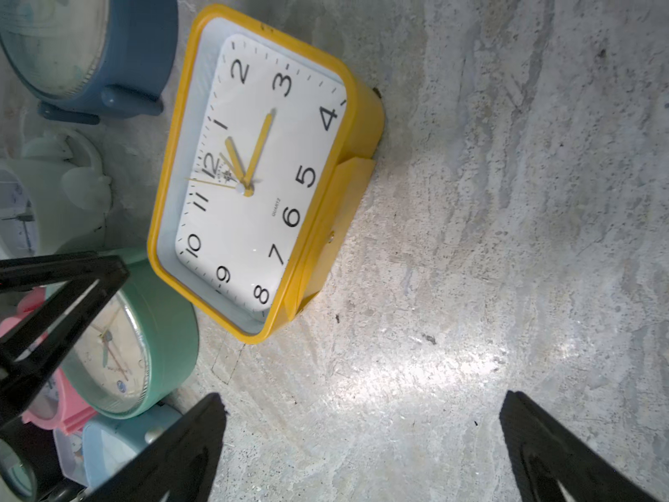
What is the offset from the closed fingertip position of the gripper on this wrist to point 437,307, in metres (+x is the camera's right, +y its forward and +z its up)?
(0.053, 0.067, 0.019)

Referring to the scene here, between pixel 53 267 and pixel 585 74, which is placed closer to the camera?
pixel 585 74

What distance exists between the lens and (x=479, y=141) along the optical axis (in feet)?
0.46

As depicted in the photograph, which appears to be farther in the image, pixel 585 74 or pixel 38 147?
pixel 38 147

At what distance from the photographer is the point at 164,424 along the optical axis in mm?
261

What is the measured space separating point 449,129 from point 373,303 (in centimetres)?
10.4

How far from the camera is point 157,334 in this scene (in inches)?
8.64

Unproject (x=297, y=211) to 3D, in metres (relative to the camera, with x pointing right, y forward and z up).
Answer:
(-0.018, 0.152, 0.020)

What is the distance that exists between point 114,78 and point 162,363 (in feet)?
0.61

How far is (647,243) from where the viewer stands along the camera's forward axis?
118mm

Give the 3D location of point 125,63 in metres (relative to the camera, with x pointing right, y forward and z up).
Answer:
(-0.133, 0.192, 0.113)

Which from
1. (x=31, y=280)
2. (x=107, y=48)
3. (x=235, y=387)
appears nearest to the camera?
(x=31, y=280)

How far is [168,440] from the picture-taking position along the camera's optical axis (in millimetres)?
78

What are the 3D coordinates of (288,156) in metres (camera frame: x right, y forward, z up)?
(-0.023, 0.148, 0.046)

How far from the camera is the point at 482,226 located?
14.6 cm

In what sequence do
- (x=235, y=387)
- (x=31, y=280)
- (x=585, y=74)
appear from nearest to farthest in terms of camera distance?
(x=585, y=74) → (x=31, y=280) → (x=235, y=387)

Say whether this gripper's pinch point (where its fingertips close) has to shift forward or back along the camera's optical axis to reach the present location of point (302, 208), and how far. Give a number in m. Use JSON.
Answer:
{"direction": "forward", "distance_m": 0.055}

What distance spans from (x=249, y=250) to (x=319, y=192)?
63 mm

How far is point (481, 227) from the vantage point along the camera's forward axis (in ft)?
0.48

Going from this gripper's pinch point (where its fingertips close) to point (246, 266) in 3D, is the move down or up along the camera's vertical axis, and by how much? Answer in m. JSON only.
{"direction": "up", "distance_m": 0.041}

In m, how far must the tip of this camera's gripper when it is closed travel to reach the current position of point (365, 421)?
0.12

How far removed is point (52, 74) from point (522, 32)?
29.2 cm

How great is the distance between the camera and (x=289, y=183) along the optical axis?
0.15m

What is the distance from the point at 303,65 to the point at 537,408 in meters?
0.16

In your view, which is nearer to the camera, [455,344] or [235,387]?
[455,344]

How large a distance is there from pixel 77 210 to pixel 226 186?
0.18 metres

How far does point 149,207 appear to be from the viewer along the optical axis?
0.25 meters
